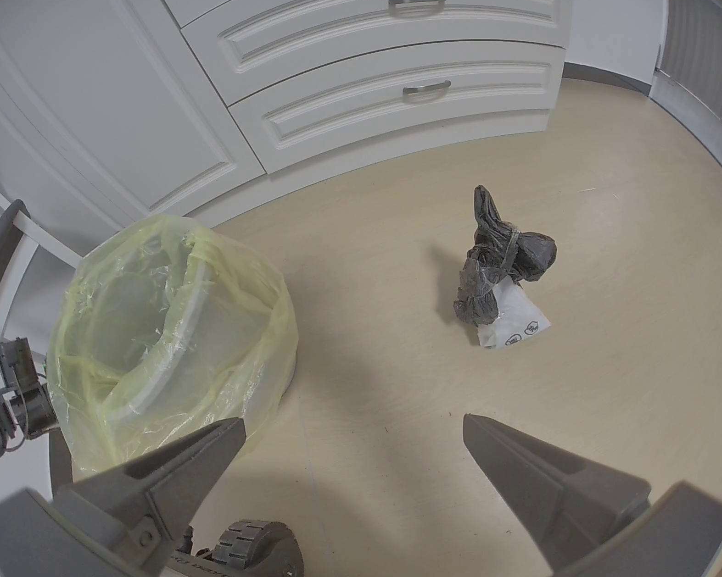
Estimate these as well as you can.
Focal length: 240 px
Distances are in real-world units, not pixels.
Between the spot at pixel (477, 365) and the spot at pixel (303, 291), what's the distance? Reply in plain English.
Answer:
Straight line: 0.319 metres.
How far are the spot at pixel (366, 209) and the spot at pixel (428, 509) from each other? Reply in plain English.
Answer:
0.536 metres
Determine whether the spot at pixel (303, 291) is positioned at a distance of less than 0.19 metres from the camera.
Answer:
No.
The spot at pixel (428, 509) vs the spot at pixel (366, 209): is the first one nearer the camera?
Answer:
Yes.
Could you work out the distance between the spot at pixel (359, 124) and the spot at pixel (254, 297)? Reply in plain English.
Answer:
About 0.459 metres, straight-line.
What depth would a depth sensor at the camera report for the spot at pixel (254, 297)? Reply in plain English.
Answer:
Roughly 0.211 metres.
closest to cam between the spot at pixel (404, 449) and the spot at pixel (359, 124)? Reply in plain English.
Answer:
The spot at pixel (404, 449) is nearer.
